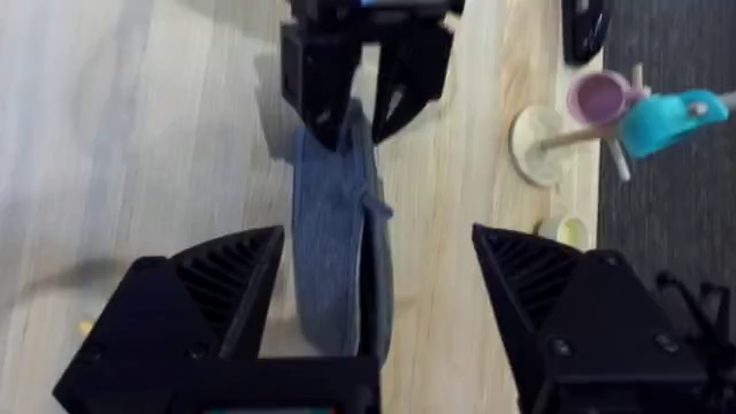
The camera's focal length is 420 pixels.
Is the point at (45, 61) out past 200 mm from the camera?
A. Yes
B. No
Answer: A.
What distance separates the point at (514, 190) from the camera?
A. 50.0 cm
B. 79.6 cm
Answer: A.
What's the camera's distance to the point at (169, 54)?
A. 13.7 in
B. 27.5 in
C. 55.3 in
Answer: A.
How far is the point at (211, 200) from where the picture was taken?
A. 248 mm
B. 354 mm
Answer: B.
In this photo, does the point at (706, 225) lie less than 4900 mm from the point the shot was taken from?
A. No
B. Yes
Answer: B.
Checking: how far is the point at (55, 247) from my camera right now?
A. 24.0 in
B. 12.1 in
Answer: B.
